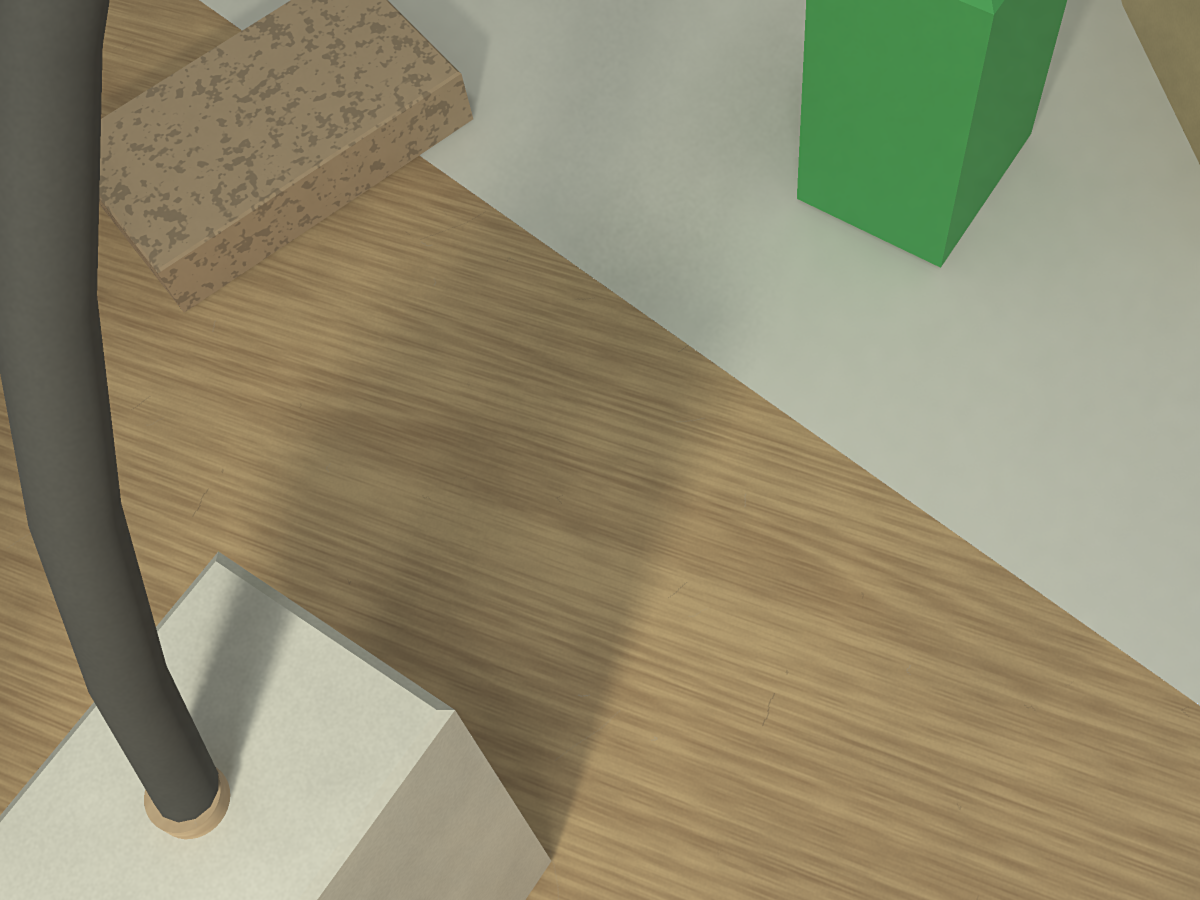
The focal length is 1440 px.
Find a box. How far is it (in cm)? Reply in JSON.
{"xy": [271, 137], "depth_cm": 45.8}
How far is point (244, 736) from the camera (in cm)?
24.9
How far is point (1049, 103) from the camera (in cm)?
46.5
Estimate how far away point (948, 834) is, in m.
0.37
